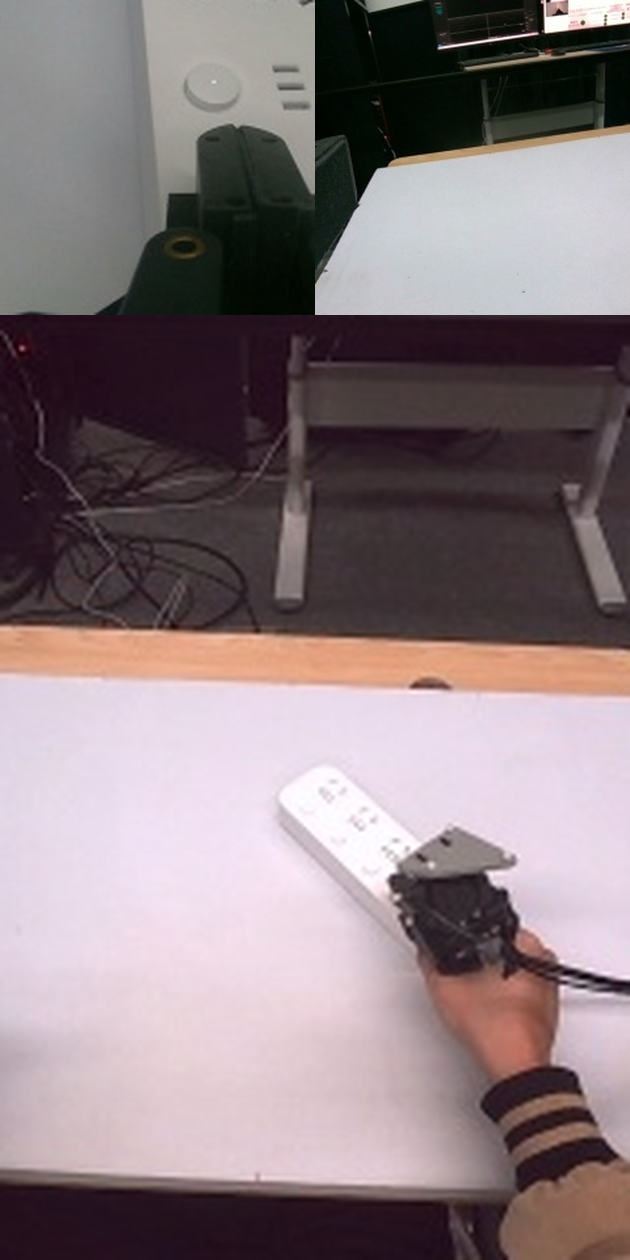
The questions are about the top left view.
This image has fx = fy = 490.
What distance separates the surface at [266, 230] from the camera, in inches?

2.9 inches

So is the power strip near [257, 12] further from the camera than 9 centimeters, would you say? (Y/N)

Y

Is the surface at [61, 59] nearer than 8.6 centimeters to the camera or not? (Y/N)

N

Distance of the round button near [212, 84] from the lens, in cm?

13.3 centimeters

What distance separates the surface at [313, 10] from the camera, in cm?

15.5 centimeters

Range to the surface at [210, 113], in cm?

12.4 centimeters

